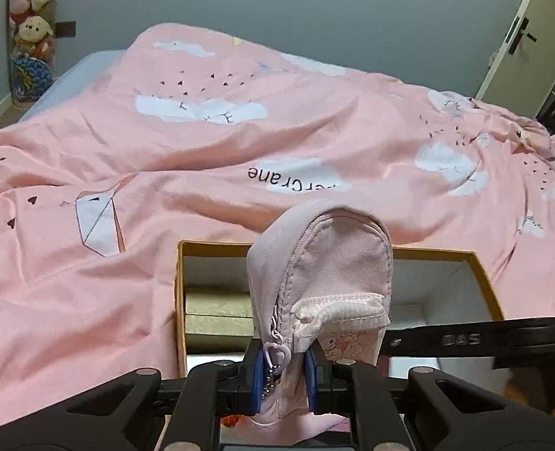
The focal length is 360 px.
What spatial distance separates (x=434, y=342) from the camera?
18.5 centimetres

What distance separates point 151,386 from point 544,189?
1.11 metres

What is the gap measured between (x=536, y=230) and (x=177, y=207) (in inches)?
27.68

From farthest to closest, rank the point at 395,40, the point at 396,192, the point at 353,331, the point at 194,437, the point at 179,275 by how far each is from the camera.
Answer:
1. the point at 395,40
2. the point at 396,192
3. the point at 179,275
4. the point at 353,331
5. the point at 194,437

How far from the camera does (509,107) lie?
6.095 ft

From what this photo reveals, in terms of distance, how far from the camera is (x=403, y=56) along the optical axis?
181.7 cm

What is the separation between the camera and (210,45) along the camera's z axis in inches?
34.33

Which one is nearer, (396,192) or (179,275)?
(179,275)

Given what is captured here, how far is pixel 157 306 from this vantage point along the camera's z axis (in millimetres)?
316

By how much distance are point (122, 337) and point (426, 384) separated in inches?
10.54

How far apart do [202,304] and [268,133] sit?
0.31 m

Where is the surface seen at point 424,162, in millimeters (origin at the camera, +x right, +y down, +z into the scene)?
(277, -125, 631)

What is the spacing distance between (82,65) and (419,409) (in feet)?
3.58

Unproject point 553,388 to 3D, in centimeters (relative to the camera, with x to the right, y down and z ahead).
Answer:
(15.2, 8.5, 13.6)

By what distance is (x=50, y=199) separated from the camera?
13.32 inches

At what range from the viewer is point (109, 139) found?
42.2 cm

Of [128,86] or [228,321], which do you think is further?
[128,86]

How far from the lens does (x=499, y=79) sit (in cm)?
166.9

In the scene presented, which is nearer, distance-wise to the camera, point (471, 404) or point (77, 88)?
point (471, 404)

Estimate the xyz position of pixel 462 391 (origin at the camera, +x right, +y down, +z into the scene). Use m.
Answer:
(0.048, 0.042, 0.075)

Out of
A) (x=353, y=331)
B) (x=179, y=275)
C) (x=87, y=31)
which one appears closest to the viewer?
(x=353, y=331)

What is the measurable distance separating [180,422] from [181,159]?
41.7cm

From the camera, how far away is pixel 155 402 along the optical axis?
78 millimetres
